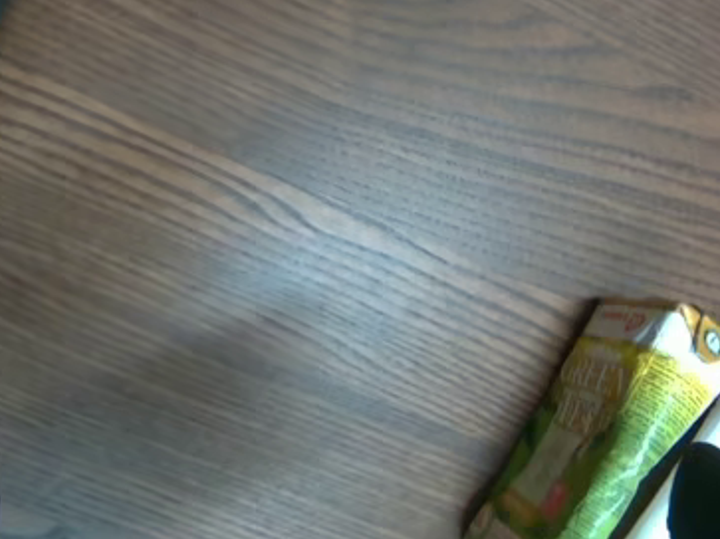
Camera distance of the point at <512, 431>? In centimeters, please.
Roughly 29.6 cm from the viewpoint.
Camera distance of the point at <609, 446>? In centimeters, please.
Roughly 24.7 cm from the viewpoint.
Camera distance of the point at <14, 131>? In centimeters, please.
Roughly 24.6 cm from the viewpoint.
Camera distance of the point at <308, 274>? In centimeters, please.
Roughly 27.4 cm from the viewpoint.
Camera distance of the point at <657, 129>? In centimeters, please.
Roughly 31.3 cm from the viewpoint.
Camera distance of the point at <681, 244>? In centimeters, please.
Roughly 31.6 cm from the viewpoint.
